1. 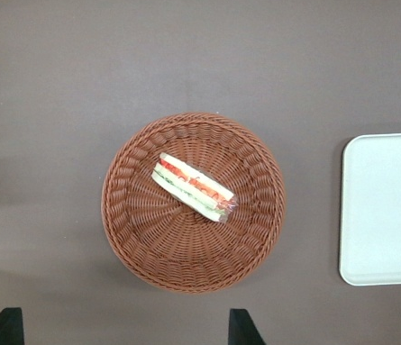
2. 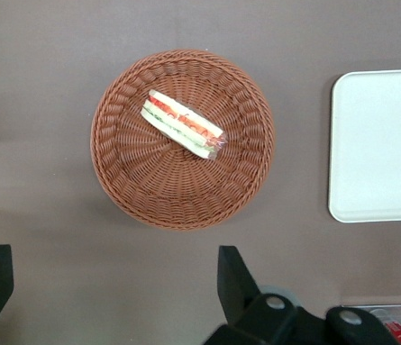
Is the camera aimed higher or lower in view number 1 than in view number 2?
higher
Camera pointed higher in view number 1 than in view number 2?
yes
